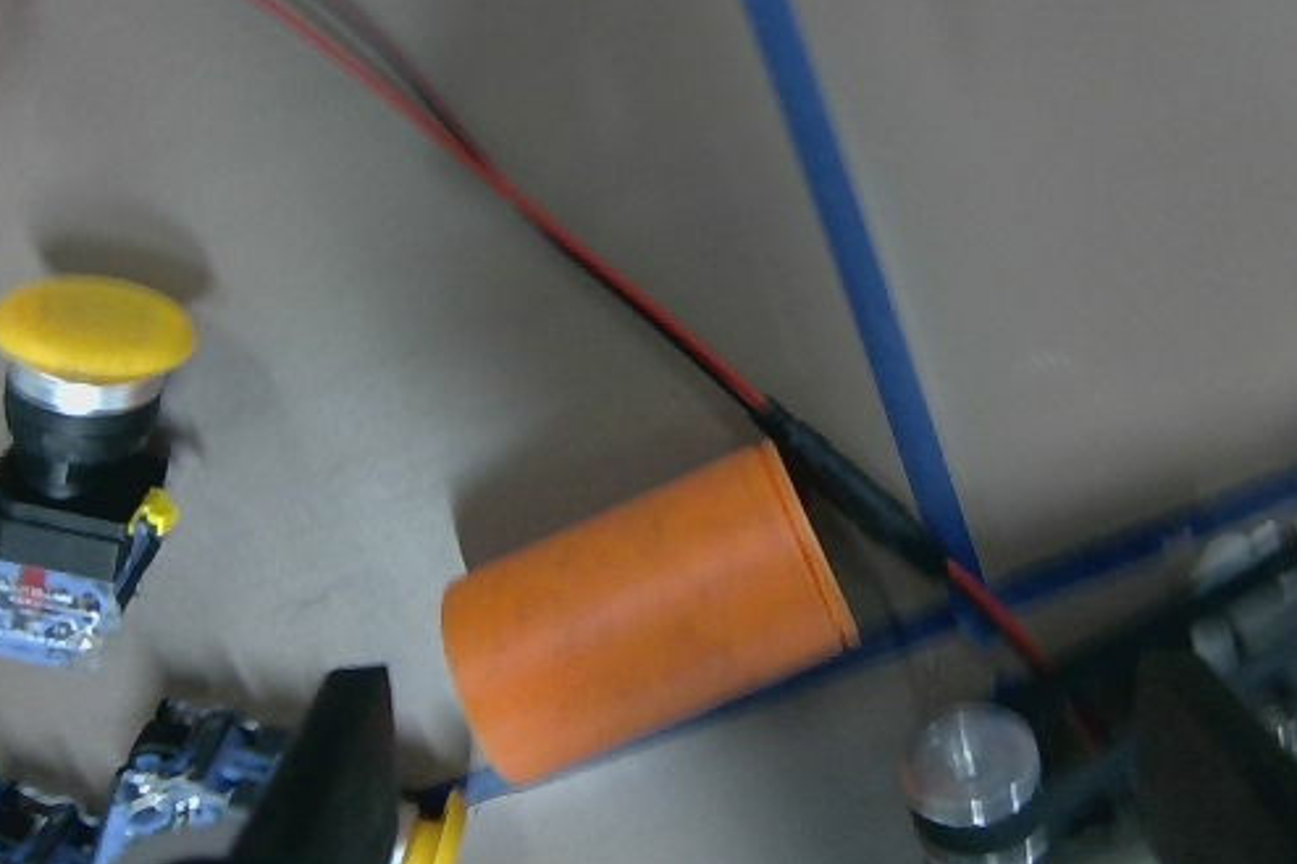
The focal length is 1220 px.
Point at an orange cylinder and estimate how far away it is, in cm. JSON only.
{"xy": [691, 594], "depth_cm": 25.2}
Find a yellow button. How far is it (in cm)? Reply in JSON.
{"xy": [66, 326], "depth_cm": 23.7}
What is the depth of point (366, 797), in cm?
13.2
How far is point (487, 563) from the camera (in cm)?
28.9
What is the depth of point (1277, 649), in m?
0.250
